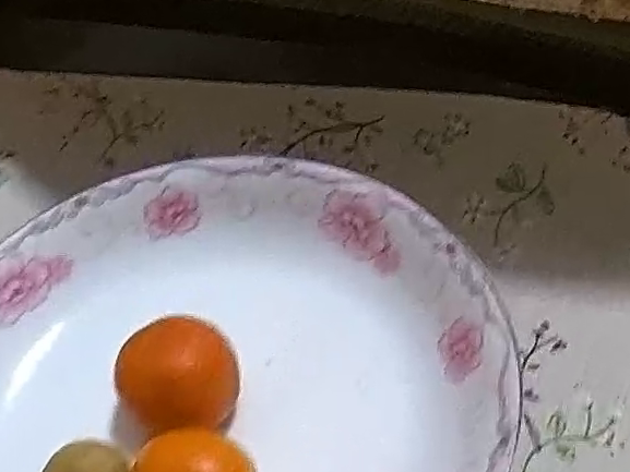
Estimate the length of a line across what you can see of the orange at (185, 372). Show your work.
True span ≈ 3.5 cm
Opposite edges: (114, 379), (238, 367)
Span in pixels = sqrt((238 - 114)^2 + (379 - 367)^2) = 125 px
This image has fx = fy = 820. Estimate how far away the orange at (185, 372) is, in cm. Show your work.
Depth = focal length * true span / span in pixels = 820 * 3.5 / 125 = 23.0 cm
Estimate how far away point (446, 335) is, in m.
0.230
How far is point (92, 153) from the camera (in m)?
0.343
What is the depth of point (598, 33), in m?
0.239
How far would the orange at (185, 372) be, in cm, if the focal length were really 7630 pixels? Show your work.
Depth = focal length * true span / span in pixels = 7630 * 3.5 / 125 = 213.6 cm
